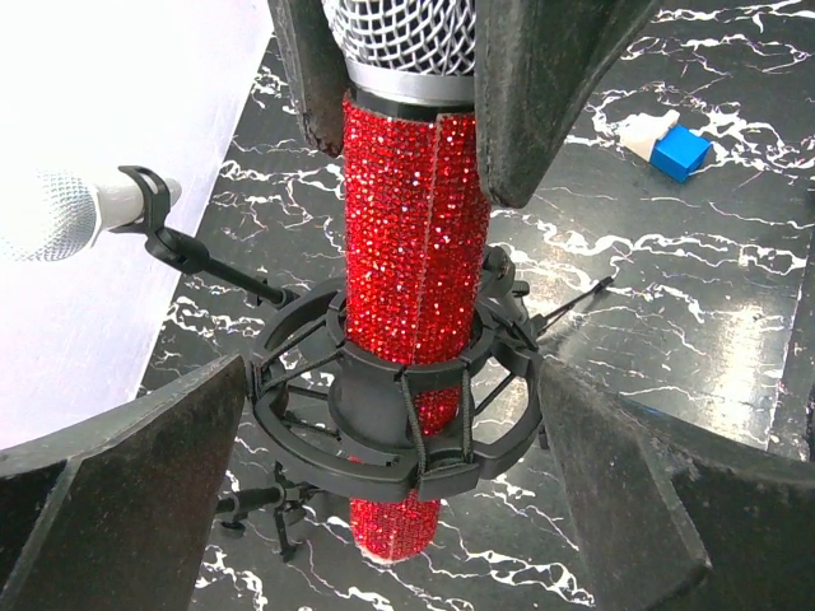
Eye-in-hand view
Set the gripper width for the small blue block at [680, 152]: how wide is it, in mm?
44
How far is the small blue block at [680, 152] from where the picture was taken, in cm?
47.9
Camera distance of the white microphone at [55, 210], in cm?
20.2
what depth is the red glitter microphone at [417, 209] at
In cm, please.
11.2
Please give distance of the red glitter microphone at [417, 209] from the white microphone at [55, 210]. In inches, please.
6.7
